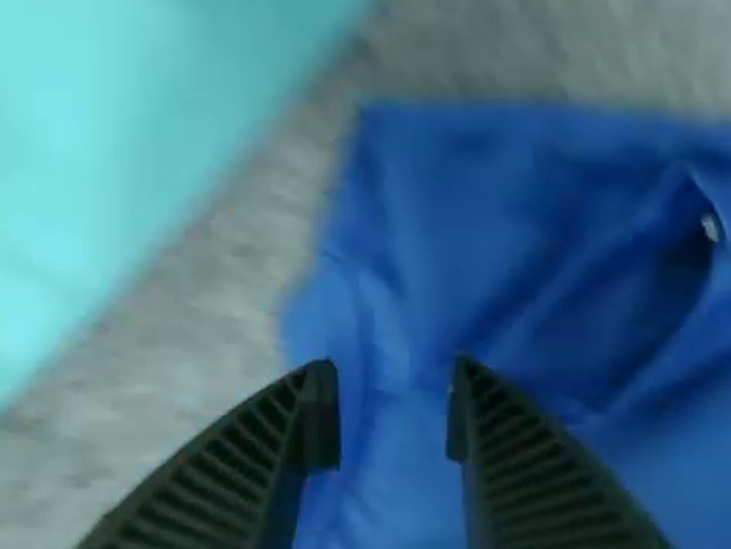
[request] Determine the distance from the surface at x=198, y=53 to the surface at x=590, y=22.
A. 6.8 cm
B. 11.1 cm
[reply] B
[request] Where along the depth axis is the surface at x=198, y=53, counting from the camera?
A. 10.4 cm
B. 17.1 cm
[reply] B
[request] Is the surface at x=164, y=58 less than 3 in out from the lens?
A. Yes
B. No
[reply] B
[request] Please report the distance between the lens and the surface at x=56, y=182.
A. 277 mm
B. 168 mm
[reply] B
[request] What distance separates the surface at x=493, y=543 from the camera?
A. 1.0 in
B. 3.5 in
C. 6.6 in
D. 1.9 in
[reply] B
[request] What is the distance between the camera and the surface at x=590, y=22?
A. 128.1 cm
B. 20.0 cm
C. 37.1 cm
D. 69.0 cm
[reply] B
